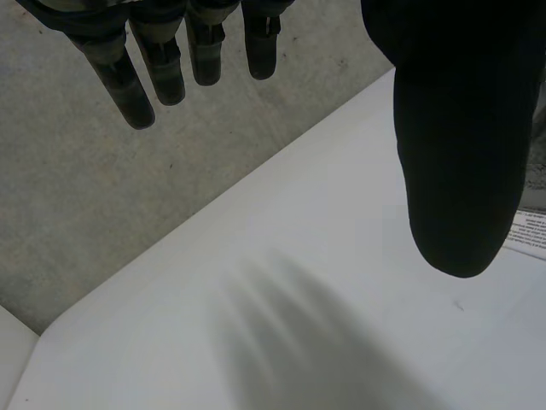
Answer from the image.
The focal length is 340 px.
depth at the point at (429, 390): 16.6cm.
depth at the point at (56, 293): 58.7cm.
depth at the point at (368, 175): 38.5cm.
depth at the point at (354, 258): 27.9cm.
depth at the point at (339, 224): 33.4cm.
